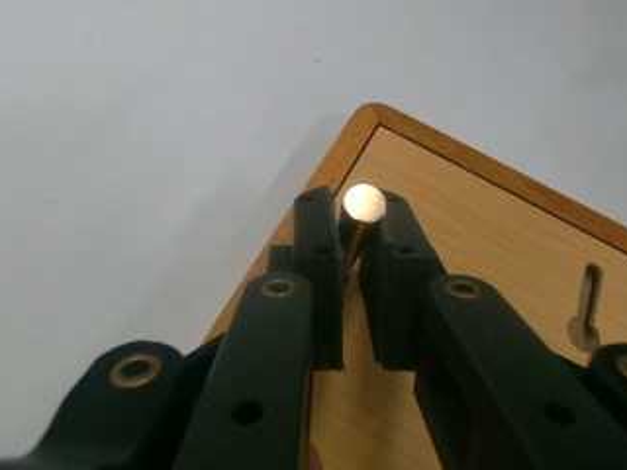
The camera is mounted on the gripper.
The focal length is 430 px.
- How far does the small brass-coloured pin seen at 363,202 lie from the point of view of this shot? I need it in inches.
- 3.8 in
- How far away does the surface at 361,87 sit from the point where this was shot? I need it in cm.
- 16.9 cm
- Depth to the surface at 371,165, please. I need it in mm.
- 130 mm
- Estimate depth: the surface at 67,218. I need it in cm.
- 12.6 cm
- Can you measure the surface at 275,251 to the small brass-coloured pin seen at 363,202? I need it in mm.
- 23 mm
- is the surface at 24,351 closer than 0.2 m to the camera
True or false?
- true
